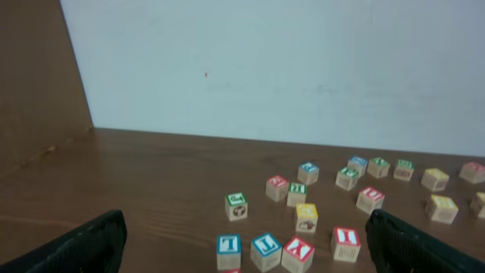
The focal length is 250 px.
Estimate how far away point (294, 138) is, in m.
0.650
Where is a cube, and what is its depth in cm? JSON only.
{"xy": [228, 240], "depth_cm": 32.4}
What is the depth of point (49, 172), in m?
0.509
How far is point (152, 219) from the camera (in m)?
0.395
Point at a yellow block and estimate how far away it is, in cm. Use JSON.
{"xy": [305, 208], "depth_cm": 38.1}
